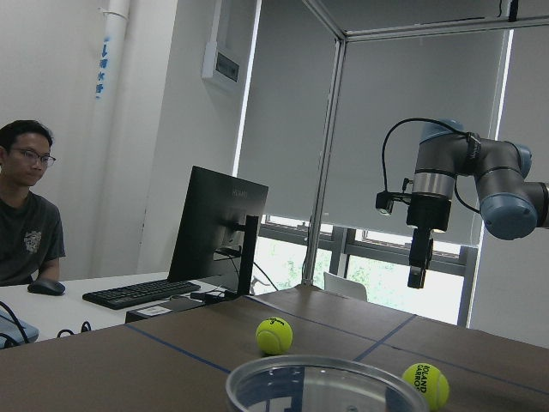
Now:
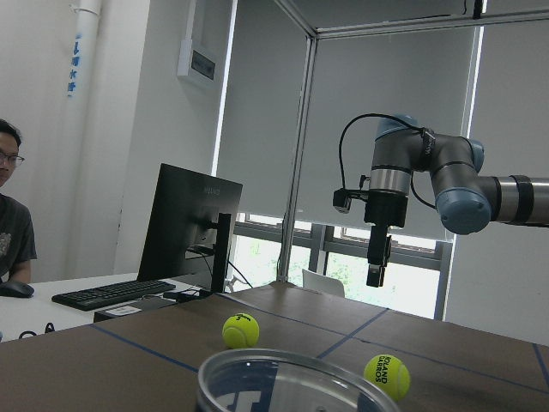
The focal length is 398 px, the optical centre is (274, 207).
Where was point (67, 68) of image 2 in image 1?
[95, 70]
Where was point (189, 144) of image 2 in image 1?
[212, 145]
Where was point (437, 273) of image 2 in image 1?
[461, 279]
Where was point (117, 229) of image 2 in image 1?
[142, 229]
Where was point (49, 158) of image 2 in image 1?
[76, 158]
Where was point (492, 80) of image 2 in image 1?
[522, 82]
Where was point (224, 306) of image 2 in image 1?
[252, 309]
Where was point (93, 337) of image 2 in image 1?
[128, 337]
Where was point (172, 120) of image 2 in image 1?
[196, 122]
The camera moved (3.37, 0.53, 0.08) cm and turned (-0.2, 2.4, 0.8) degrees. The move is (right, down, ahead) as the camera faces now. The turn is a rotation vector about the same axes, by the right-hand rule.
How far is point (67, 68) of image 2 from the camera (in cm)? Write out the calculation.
In image 1: (95, 70)
Lens distortion: small
With the camera's turn undone = (95, 70) rotated by (0.2, -2.4, -0.8) degrees = (72, 68)
Shift in x = 72 − 67 = 5 px, too small to triangulate
Depth ≈ 248.4 cm
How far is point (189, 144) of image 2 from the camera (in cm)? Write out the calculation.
In image 1: (212, 145)
Lens distortion: small
With the camera's turn undone = (212, 145) rotated by (0.2, -2.4, -0.8) degrees = (194, 144)
Shift in x = 194 − 189 = 5 px, too small to triangulate
Depth ≈ 279.3 cm
